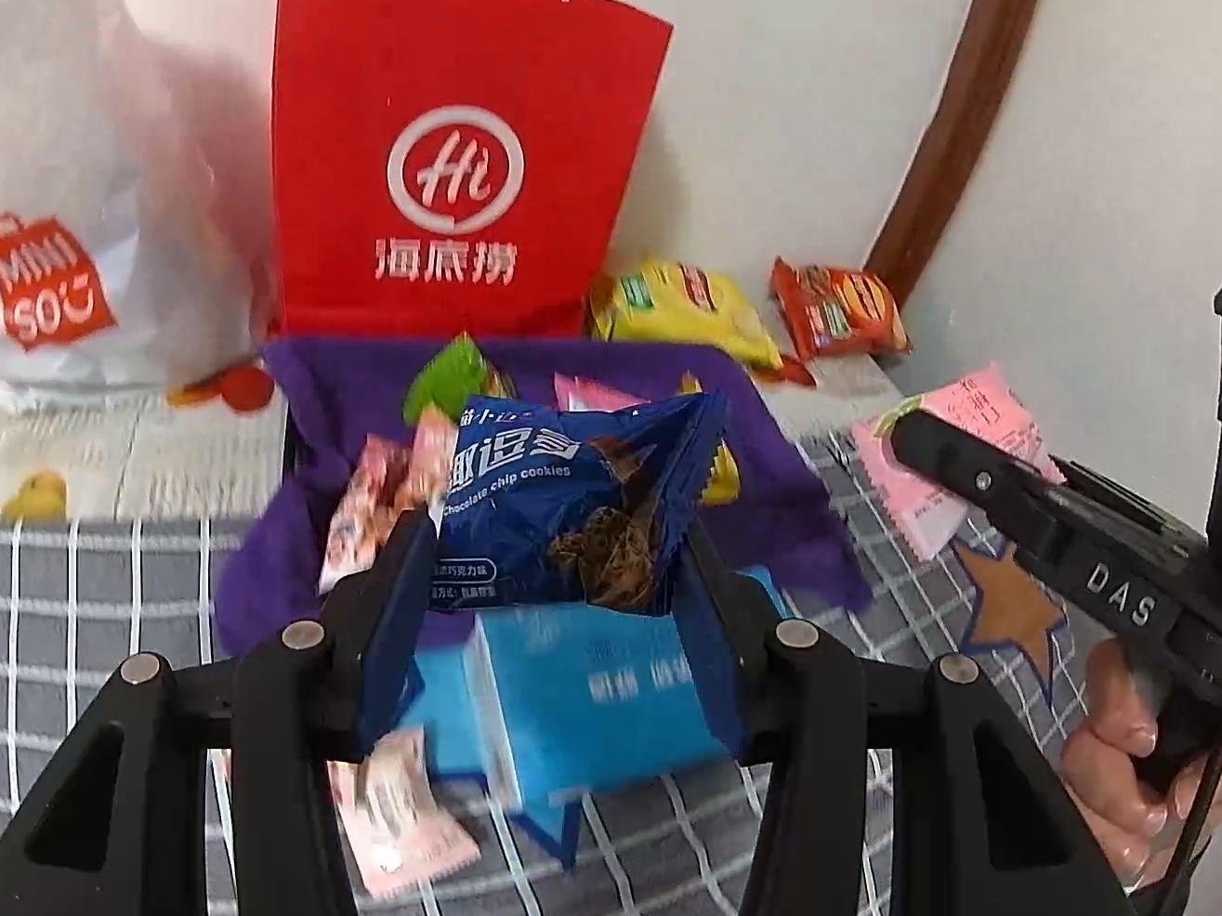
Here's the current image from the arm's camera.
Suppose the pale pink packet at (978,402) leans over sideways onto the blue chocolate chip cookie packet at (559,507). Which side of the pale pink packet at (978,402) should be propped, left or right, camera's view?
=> left
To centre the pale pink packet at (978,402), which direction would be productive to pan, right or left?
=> right
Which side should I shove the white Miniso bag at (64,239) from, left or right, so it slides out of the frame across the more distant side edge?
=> left
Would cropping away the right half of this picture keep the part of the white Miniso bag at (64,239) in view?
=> yes
